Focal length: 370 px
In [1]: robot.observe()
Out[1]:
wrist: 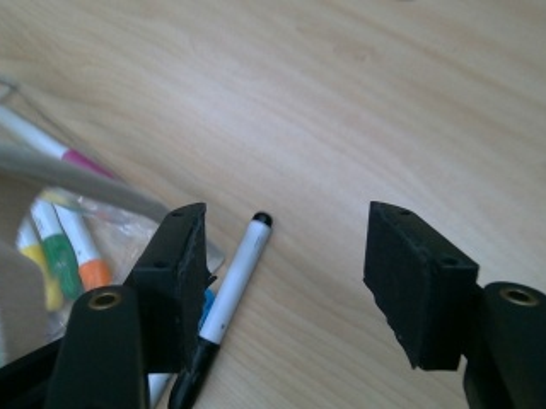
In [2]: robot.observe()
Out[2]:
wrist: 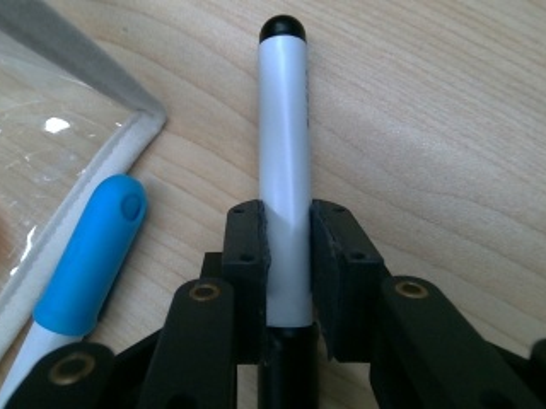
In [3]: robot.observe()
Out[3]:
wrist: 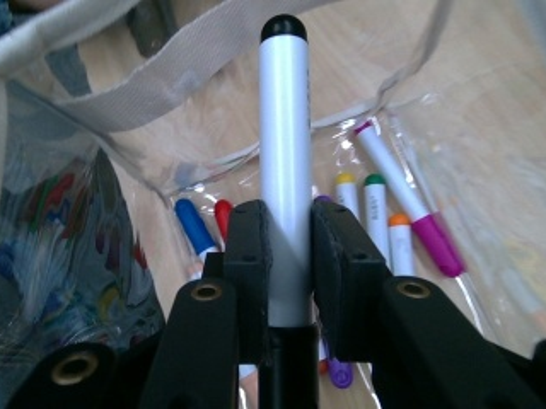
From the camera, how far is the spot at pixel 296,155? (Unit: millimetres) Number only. 95
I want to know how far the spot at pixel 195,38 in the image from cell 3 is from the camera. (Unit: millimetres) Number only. 156
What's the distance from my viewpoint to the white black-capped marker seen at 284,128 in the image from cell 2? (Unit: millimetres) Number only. 91
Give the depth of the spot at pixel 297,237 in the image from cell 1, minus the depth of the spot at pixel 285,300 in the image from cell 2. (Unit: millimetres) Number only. 175
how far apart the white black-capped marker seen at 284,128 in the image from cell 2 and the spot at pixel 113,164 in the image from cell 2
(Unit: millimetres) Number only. 58
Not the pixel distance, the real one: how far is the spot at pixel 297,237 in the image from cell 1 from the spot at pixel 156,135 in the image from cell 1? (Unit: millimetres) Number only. 138
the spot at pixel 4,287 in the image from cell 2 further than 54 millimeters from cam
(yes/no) yes
